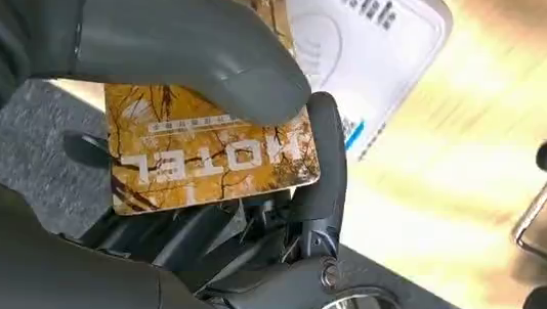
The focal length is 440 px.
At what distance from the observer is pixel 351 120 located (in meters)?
0.187

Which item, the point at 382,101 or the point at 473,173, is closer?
the point at 382,101

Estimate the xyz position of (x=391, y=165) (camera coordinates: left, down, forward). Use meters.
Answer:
(-0.065, 0.006, 0.239)

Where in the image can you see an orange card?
(209,148)

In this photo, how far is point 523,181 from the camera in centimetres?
26.7

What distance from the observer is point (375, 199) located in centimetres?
25.0

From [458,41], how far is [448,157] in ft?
0.220

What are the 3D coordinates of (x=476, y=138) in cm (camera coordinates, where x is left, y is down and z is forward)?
(-11.3, -0.9, 24.1)

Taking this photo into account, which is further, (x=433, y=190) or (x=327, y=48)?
(x=433, y=190)

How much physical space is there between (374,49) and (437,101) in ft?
0.229

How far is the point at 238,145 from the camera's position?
0.125 metres

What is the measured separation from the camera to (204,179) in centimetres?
12.2

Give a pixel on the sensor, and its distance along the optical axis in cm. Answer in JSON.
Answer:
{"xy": [364, 19], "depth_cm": 16.4}

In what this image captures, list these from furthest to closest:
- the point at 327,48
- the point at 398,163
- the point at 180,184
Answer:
1. the point at 398,163
2. the point at 327,48
3. the point at 180,184

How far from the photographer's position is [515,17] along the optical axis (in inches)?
8.08

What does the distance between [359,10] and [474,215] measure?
0.574 feet

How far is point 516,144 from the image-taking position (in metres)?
0.249

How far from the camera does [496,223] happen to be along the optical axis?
283mm

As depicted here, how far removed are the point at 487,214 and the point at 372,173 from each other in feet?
0.314
